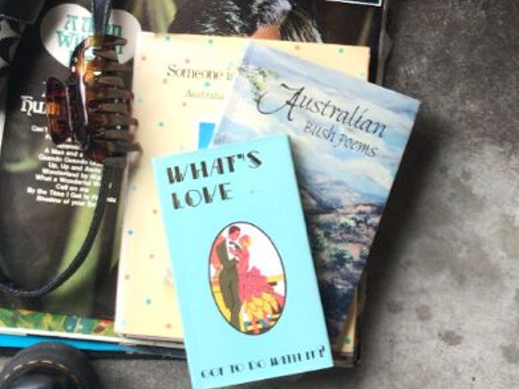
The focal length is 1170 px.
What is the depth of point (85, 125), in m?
0.887
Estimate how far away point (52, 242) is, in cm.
93.2
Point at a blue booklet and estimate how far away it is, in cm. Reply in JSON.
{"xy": [323, 153], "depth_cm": 90.3}
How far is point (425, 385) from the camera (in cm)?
91.9
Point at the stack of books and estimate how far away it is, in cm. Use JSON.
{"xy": [195, 106], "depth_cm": 92.2}
